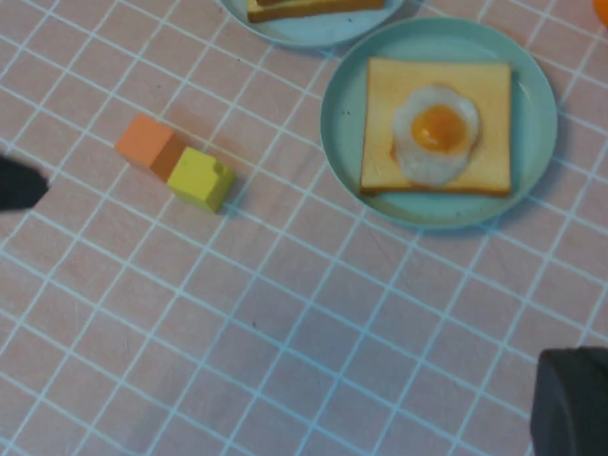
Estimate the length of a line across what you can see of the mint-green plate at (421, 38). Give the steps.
Actual size ~ 19.0 cm
Edge pixels: (321, 123), (556, 123)
Size in pixels = 556 - 321 = 235 px
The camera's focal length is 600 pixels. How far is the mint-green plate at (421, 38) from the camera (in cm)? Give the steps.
Distance from the camera = focal length * actual size / size in pixels = 600 * 19.0 / 235 = 48.5 cm
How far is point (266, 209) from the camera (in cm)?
49.4
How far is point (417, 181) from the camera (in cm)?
47.0
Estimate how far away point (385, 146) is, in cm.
48.1
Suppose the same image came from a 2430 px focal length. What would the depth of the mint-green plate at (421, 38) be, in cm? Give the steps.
Distance from the camera = focal length * actual size / size in pixels = 2430 * 19.0 / 235 = 196.5 cm
